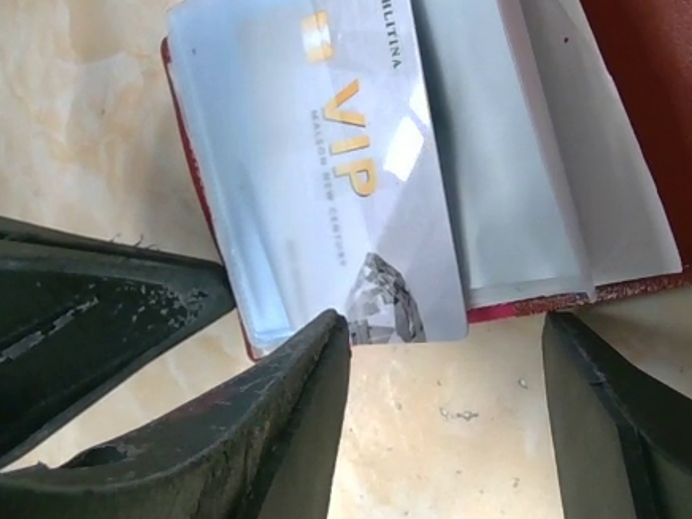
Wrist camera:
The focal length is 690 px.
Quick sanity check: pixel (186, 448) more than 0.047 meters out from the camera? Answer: yes
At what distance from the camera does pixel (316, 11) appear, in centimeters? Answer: 16.3 centimeters
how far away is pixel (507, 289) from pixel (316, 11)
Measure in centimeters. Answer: 7.9 centimeters
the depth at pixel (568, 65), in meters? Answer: 0.120 meters
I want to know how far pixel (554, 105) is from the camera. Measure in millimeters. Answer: 121 millimeters
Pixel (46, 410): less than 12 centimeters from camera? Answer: no
